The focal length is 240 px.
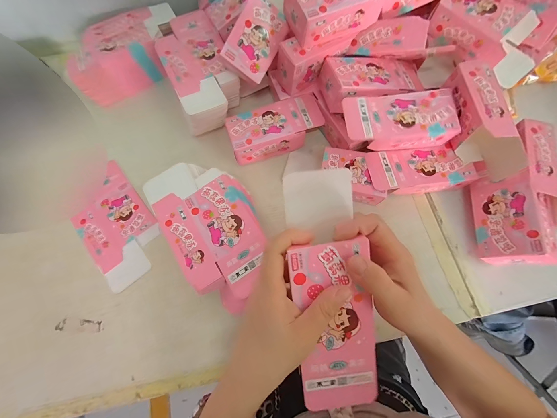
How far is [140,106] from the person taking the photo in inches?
19.14

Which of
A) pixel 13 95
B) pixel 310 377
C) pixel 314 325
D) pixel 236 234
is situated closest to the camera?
pixel 314 325

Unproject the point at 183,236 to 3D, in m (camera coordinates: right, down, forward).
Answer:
(-0.131, 0.038, 0.332)

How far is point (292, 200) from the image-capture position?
236 millimetres

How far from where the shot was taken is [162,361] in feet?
1.150

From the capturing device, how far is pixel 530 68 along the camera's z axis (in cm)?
38.3

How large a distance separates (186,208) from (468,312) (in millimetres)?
435

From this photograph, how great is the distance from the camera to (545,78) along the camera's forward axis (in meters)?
0.472

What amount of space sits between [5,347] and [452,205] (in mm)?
754

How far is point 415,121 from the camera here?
1.144 feet

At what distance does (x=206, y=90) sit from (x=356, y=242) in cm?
35.8

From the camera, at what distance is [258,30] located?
1.200 feet

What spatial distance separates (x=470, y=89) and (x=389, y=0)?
179mm

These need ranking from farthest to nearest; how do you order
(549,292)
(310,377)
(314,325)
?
(549,292)
(310,377)
(314,325)

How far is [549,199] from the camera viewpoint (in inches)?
13.20

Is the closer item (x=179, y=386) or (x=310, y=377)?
(x=310, y=377)

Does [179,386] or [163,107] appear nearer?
[179,386]

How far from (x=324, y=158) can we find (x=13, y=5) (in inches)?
25.72

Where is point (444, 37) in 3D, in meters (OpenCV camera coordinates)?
(0.267, -0.275, 0.388)

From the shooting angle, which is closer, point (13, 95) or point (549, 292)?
point (549, 292)

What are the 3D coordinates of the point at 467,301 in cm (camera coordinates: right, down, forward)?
(28.1, 13.7, 35.9)

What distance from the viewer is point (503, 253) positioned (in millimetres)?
332

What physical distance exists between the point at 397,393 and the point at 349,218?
358mm
